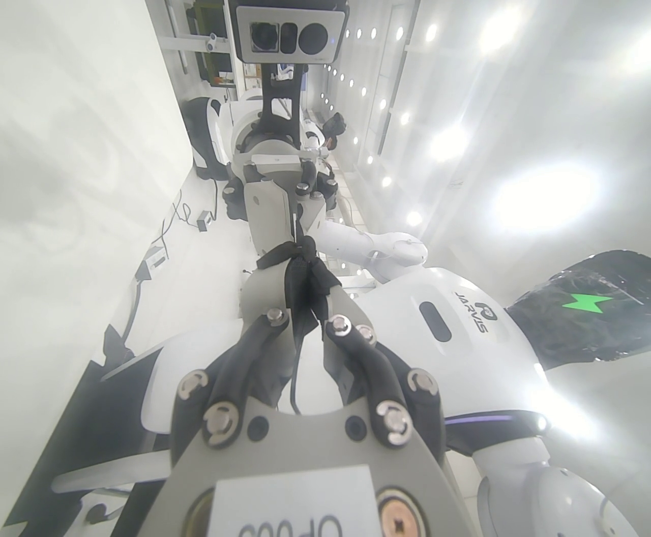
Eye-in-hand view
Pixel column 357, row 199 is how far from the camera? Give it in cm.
622
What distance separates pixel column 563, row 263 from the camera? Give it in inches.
120
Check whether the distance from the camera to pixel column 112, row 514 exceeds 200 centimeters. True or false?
False.
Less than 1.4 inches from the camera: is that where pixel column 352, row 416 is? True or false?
False.
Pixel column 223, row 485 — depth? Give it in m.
0.05
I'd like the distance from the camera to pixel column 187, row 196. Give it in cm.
211
